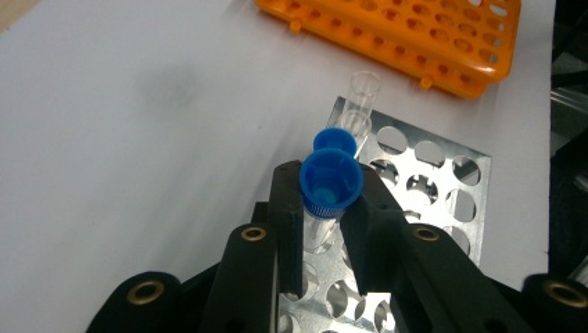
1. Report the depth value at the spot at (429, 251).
Its depth is about 0.065 metres.
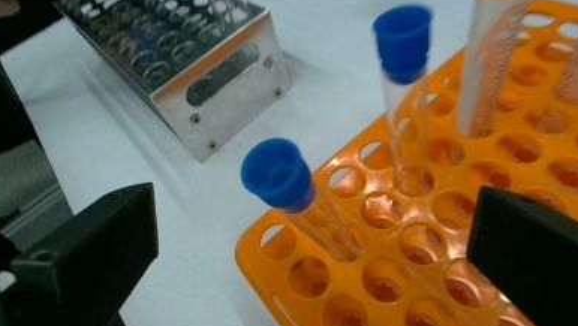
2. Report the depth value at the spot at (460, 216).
Its depth is about 0.146 metres.
